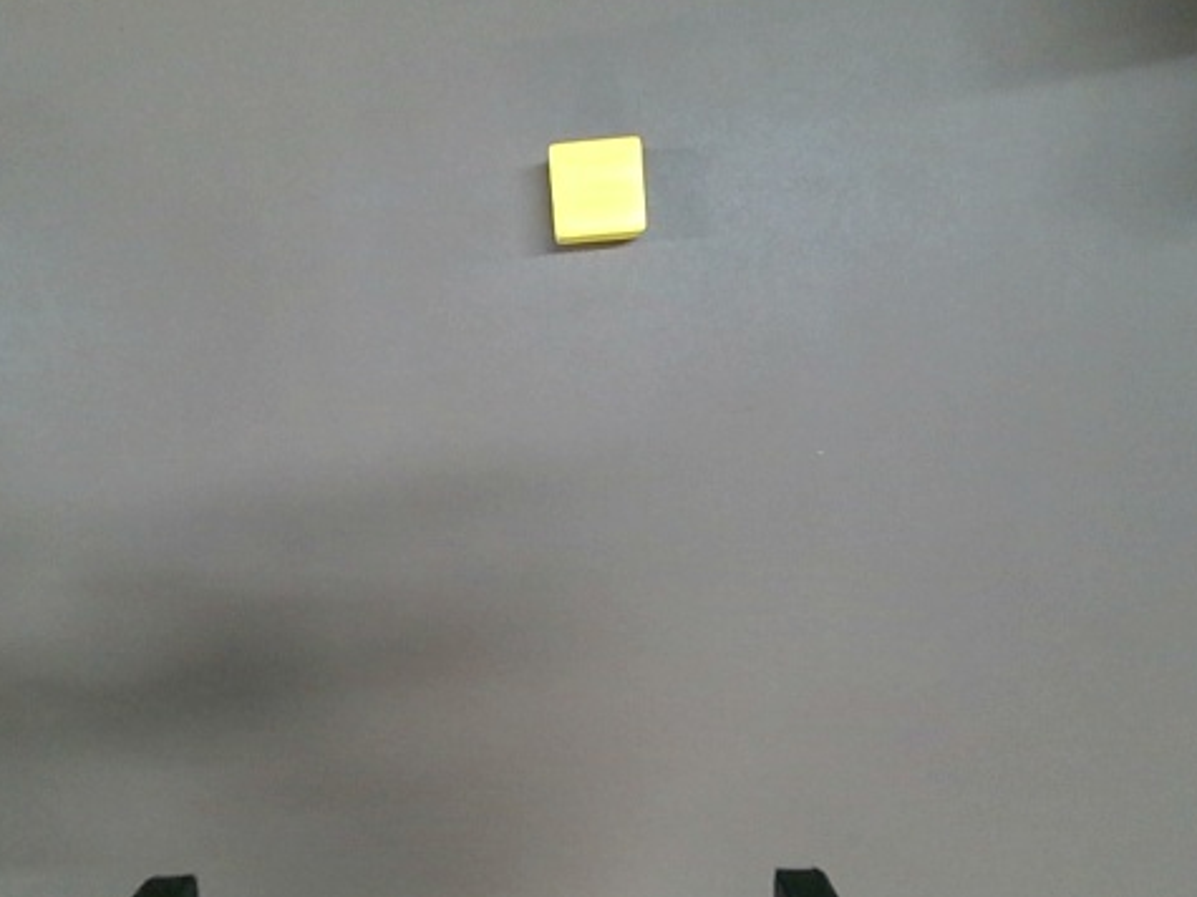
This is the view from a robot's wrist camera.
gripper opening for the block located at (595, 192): 2.0 inches
